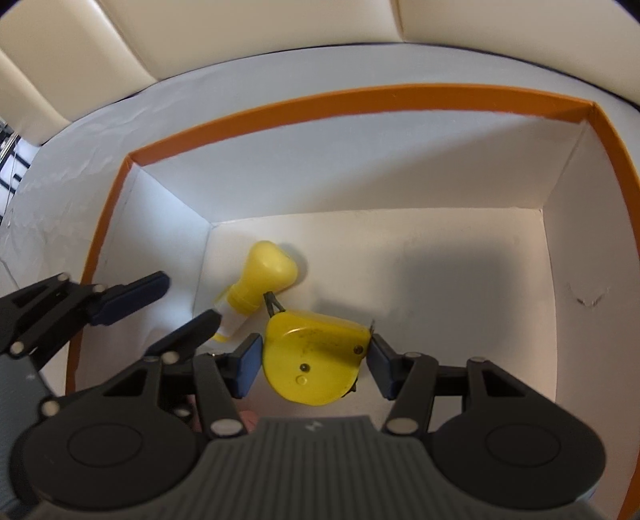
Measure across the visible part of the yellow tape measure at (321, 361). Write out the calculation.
Physical size ≈ 4.4 cm
Opposite edges: (263, 340), (357, 374)
Size in the image = sqrt((357 - 263)^2 + (374 - 340)^2) = 100 px
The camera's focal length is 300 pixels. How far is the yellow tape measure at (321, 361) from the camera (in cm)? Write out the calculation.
Depth = focal length * physical size / size in the image = 300 * 4.4 / 100 = 13.2 cm
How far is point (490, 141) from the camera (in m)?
0.133
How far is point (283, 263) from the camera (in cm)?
19.3
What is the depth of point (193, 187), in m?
0.198
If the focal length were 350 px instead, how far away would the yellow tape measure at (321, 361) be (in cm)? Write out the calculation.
Depth = focal length * physical size / size in the image = 350 * 4.4 / 100 = 15.4 cm
